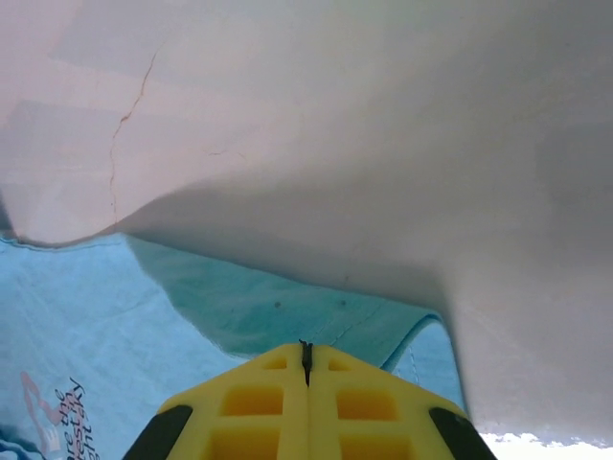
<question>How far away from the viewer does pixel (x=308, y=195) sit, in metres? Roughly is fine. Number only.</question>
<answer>0.15</answer>
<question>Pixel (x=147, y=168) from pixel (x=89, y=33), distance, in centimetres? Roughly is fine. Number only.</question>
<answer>10</answer>
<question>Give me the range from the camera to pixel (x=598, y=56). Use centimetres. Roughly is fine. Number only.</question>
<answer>9</answer>
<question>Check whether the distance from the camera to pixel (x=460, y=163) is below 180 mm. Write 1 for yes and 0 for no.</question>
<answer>1</answer>
